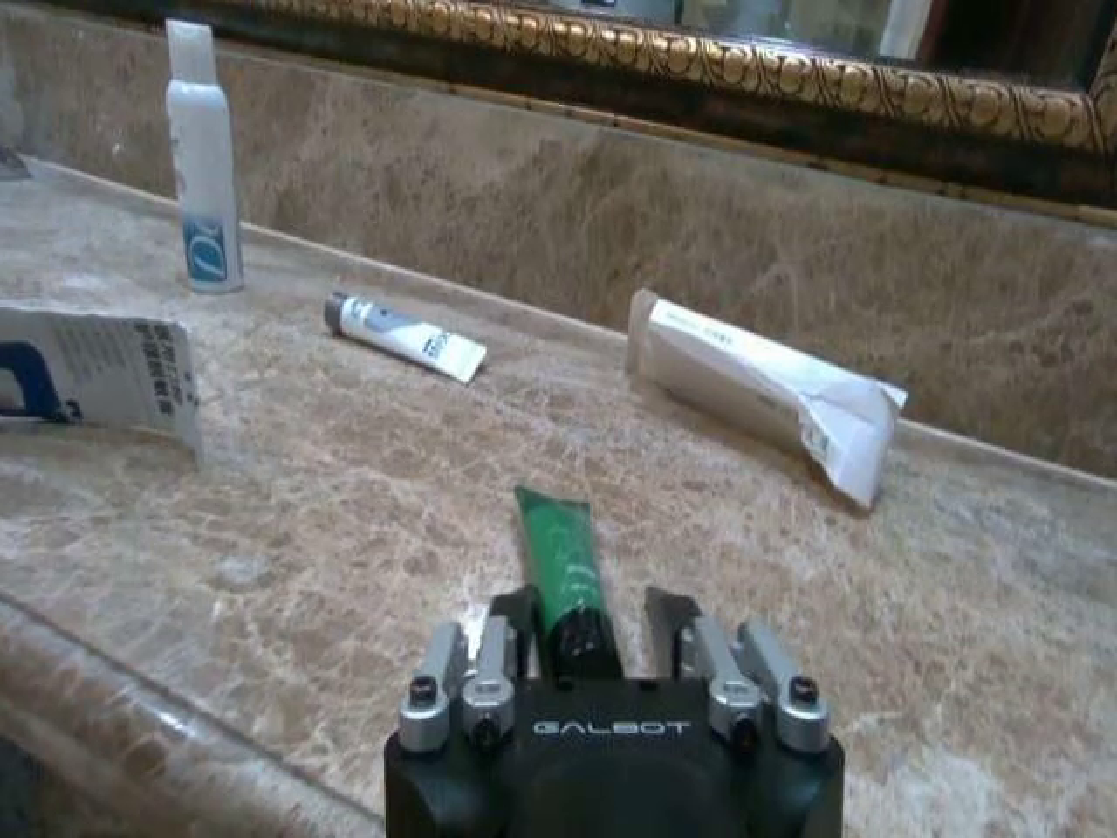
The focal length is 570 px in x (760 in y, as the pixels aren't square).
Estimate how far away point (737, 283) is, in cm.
44.9
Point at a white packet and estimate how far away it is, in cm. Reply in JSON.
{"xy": [765, 390], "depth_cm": 35.0}
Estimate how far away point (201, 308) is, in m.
0.413
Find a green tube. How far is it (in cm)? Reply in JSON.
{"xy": [564, 566], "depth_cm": 21.0}
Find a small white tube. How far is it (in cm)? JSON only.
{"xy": [407, 334], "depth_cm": 39.0}
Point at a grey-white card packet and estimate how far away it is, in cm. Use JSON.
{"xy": [96, 372], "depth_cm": 26.8}
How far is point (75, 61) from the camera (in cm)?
61.4
